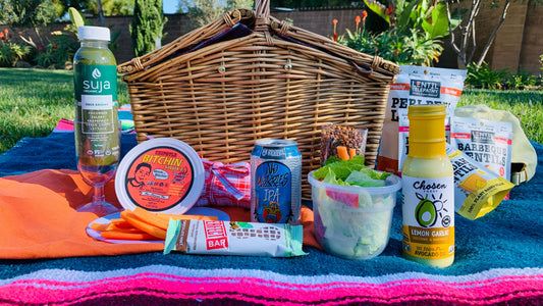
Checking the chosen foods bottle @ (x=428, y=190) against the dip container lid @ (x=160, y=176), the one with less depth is the chosen foods bottle.
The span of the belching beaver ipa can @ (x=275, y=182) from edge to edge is 68mm.
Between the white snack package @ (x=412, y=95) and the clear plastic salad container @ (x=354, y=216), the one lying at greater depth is the white snack package.
